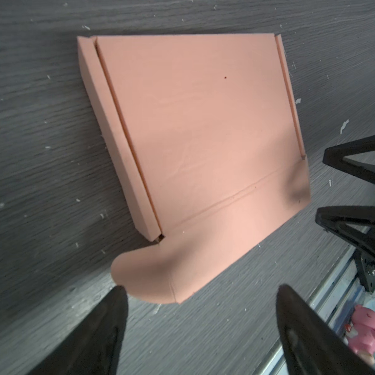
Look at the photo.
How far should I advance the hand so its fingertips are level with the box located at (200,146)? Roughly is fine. Estimated 0.06 m.
